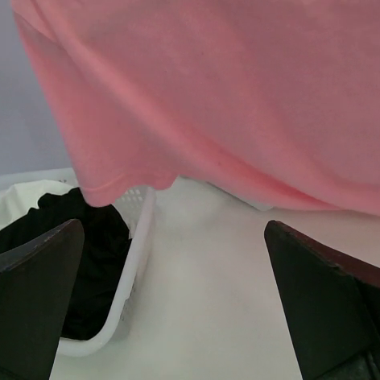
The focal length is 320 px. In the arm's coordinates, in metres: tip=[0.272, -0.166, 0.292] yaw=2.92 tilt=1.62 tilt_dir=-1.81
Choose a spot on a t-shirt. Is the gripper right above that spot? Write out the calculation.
T-shirt: at (244, 90)
Where the gripper would land: (256, 373)
Error right in the image ≈ 0.047 m, ignoring height (the point only appears left of the landing spot because of the viewpoint)
Error up in the image ≈ 0.140 m
Image right, in the arm's axes = (cos(yaw), sin(yaw)) = (cos(2.92), sin(2.92)) = (-0.976, 0.220)
Image up, in the arm's axes = (-sin(yaw), cos(yaw)) = (-0.220, -0.976)
Move = error right · image right + error up · image up = 0.047 · (-0.976, 0.220) + 0.140 · (-0.220, -0.976) = (-0.077, -0.126) m
Goal = tip + move = (0.272, -0.166) + (-0.077, -0.126) = (0.195, -0.292) m
Distance to move = √((-0.077)² + (-0.126)²) = 0.148 m
Lined up (within 0.02 m)? 0.148 ≥ 0.02, so no
